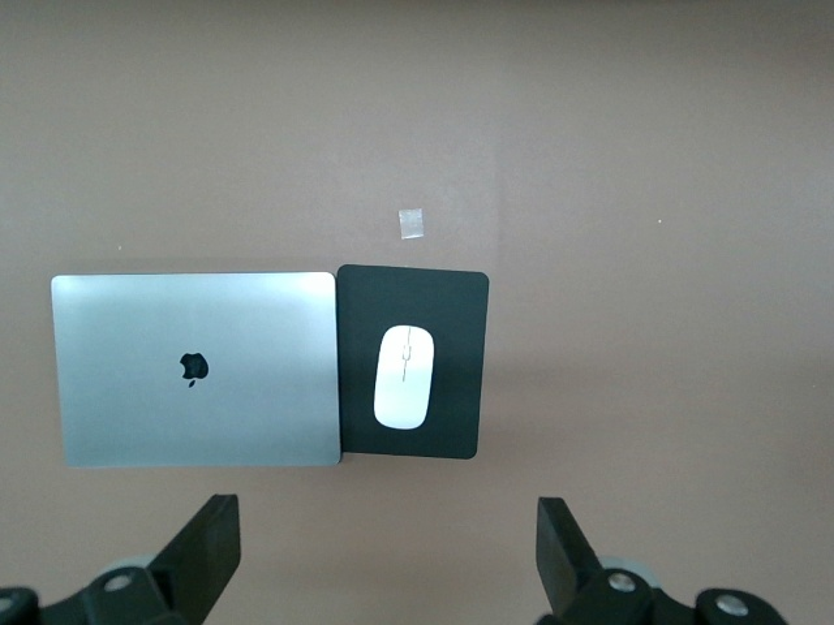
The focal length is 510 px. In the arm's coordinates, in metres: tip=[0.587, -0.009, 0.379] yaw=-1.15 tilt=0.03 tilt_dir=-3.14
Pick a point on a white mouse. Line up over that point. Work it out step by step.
White mouse: at (407, 350)
Where the gripper would land: (416, 335)
Offset right in the picture ≈ -0.010 m
Offset up in the picture ≈ -0.015 m
Picture right, in the arm's axes = (cos(yaw), sin(yaw)) = (cos(-1.15), sin(-1.15)) = (0.408, -0.913)
Picture up, in the arm's axes = (-sin(yaw), cos(yaw)) = (0.913, 0.408)
Move = offset right * picture right + offset up * picture up = -0.010 * (0.408, -0.913) + (-0.015) * (0.913, 0.408) = (-0.018, 0.003) m
Target = tip + move = (0.587, -0.009) + (-0.018, 0.003) = (0.569, -0.006) m
Distance to move = sqrt((-0.018)^2 + 0.003^2) = 0.018 m
Already lined up (within 0.02 m)? 0.018 < 0.02, so yes
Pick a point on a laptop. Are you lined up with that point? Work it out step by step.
Laptop: at (186, 370)
Where the gripper would land: (416, 335)
Offset right in the picture ≈ -0.244 m
Offset up in the picture ≈ -0.031 m
Picture right, in the arm's axes = (cos(yaw), sin(yaw)) = (cos(-1.15), sin(-1.15)) = (0.408, -0.913)
Picture up, in the arm's axes = (-sin(yaw), cos(yaw)) = (0.913, 0.408)
Move = offset right * picture right + offset up * picture up = -0.244 * (0.408, -0.913) + (-0.031) * (0.913, 0.408) = (-0.128, 0.210) m
Target = tip + move = (0.587, -0.009) + (-0.128, 0.210) = (0.459, 0.201) m
Distance to move = sqrt((-0.128)^2 + 0.210^2) = 0.246 m
Lined up (within 0.02 m)? 0.246 >= 0.02, so no
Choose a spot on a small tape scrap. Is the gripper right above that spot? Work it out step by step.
Small tape scrap: at (409, 218)
Where the gripper would land: (416, 335)
Offset right in the picture ≈ -0.004 m
Offset up in the picture ≈ 0.123 m
Picture right, in the arm's axes = (cos(yaw), sin(yaw)) = (cos(-1.15), sin(-1.15)) = (0.408, -0.913)
Picture up, in the arm's axes = (-sin(yaw), cos(yaw)) = (0.913, 0.408)
Move = offset right * picture right + offset up * picture up = -0.004 * (0.408, -0.913) + 0.123 * (0.913, 0.408) = (0.111, 0.054) m
Target = tip + move = (0.587, -0.009) + (0.111, 0.054) = (0.698, 0.045) m
Distance to move = sqrt(0.111^2 + 0.054^2) = 0.123 m
Lined up (within 0.02 m)? 0.123 >= 0.02, so no
